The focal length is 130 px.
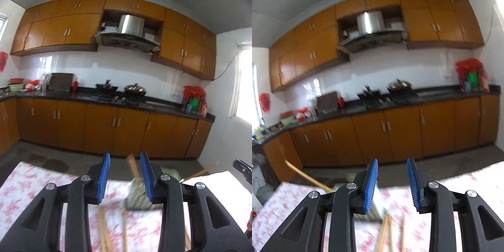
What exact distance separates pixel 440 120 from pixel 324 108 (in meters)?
1.749

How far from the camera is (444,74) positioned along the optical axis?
164.3 centimetres

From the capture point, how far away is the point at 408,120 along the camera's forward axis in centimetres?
137.7

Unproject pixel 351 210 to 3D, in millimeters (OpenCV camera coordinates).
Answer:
(-18, 51, 66)

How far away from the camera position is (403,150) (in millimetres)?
1501

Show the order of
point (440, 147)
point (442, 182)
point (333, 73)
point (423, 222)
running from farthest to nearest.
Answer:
point (333, 73), point (440, 147), point (442, 182), point (423, 222)

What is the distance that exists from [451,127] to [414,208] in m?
1.273

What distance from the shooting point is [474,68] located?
130.1 centimetres

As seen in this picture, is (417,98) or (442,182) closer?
(442,182)

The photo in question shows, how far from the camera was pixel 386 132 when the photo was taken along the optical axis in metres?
1.457

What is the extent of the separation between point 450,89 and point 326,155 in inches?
81.73

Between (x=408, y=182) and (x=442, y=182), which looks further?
(x=408, y=182)

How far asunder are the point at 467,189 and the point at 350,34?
227.9 cm

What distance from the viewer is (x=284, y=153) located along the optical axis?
151.2 centimetres

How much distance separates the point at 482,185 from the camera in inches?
11.66

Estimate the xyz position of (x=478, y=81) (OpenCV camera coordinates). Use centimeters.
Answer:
(140.5, -65.2, 134.7)

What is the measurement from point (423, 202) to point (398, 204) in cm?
35.2

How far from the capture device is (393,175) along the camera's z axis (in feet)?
4.606

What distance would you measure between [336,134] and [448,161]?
1.429 m

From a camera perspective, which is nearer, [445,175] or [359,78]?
[445,175]

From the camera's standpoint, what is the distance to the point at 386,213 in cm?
32.3

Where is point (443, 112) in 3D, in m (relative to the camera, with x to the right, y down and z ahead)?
(0.712, -0.155, 1.284)

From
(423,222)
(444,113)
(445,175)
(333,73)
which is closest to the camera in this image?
(423,222)
